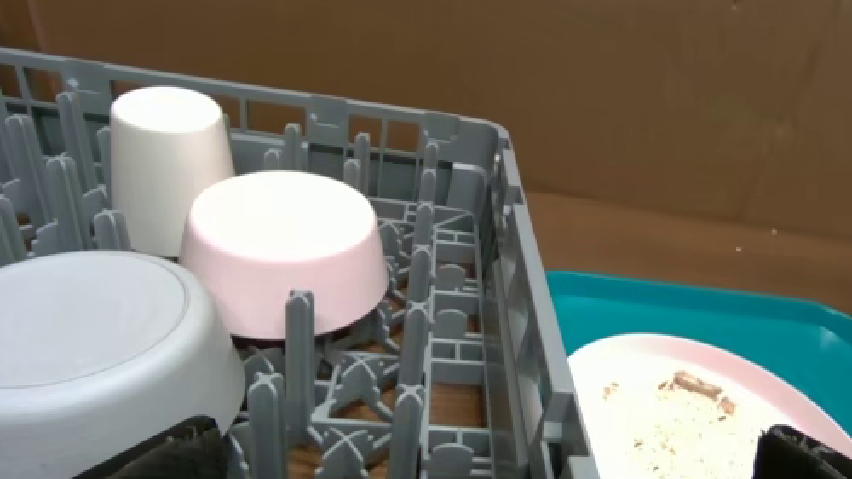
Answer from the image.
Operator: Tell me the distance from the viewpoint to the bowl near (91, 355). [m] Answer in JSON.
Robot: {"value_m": 0.197}
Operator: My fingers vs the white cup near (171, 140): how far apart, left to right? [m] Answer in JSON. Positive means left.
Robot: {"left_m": 0.177}
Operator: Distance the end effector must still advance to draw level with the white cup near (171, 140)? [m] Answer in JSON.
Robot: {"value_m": 0.228}
